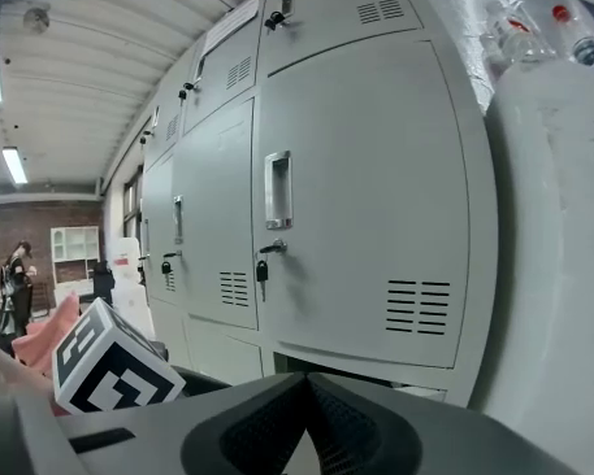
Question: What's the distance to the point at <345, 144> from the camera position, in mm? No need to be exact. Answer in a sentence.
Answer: It's 231 millimeters away.

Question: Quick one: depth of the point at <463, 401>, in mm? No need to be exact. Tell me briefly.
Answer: 133 millimeters from the camera.

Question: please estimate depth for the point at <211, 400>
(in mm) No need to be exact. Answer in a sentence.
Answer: The camera is 62 millimeters from the point at <211, 400>.

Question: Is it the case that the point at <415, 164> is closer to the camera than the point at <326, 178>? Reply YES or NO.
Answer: YES

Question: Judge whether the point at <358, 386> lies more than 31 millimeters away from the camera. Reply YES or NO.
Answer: YES

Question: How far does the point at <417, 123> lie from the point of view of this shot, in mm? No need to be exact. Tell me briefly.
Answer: Close to 189 millimeters.

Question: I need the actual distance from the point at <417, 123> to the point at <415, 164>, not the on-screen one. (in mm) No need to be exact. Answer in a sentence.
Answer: My estimate is 50 millimeters.

